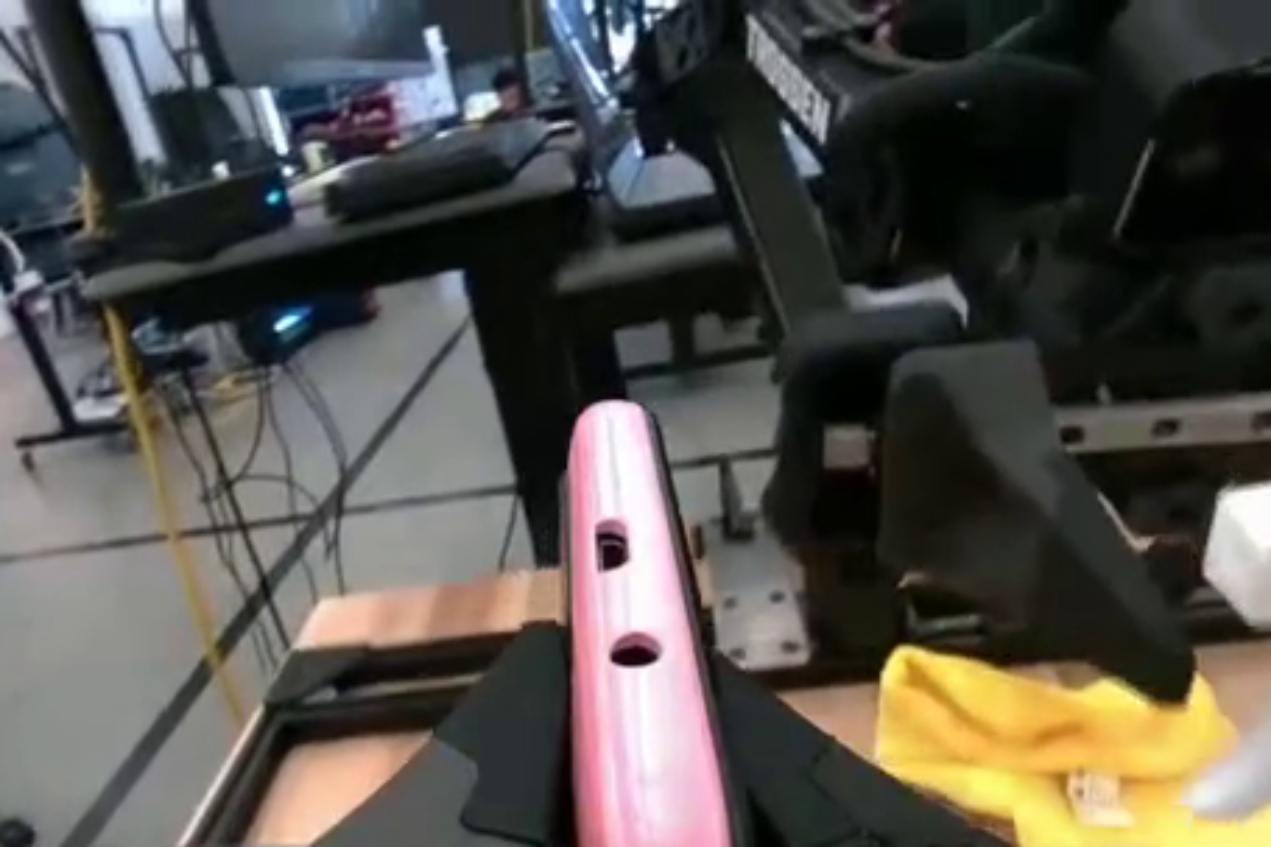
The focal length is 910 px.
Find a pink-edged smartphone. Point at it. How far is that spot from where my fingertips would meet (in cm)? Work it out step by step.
Where the fingertips would meet: pixel (613, 670), depth ~ 11.0 cm
Pink-edged smartphone: pixel (641, 703), depth ~ 7.6 cm
Ahead = object depth - fingertip depth = 7.6 - 11.0 = -3.4 cm
Right of the fingertips ~ -0.1 cm
Down from the fingertips ~ -0.3 cm
Total distance = sqrt(ahead**2 + right**2 + down**2) = sqrt((-3.4)**2 + (-0.1)**2 + (-0.3)**2) = 3.4 cm
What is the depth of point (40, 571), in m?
2.818
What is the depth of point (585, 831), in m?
0.068
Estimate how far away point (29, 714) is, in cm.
208.7
